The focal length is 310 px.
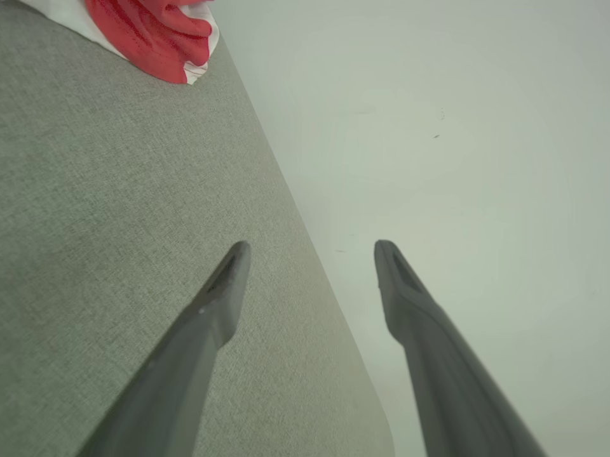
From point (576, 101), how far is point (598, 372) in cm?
72.7

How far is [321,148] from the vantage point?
1.994ft

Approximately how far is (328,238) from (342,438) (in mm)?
401

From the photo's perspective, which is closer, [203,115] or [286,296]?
[203,115]

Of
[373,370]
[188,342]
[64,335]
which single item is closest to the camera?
[188,342]

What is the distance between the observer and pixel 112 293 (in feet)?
0.52

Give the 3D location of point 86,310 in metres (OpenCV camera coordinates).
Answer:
(-0.104, 0.039, 0.145)

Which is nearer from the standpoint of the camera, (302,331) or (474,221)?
(302,331)

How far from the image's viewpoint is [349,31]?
0.52 metres

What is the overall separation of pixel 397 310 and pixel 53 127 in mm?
181

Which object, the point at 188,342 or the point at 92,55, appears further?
the point at 92,55

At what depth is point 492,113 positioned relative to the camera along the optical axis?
0.55m

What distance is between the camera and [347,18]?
0.51 meters

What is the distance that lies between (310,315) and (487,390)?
33.4 centimetres

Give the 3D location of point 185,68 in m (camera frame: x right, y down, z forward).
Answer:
(-0.097, -0.131, 0.256)

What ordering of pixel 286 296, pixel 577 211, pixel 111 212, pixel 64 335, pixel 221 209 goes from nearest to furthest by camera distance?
1. pixel 64 335
2. pixel 111 212
3. pixel 221 209
4. pixel 286 296
5. pixel 577 211

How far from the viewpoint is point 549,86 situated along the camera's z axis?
1.723 feet

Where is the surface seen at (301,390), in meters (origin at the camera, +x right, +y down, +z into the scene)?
(-0.003, 0.164, 0.304)

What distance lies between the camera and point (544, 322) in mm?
712

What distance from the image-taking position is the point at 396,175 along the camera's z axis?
0.61 meters

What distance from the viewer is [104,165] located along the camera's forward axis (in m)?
0.17

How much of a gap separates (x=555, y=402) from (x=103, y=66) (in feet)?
3.99

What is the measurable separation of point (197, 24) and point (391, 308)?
243 mm
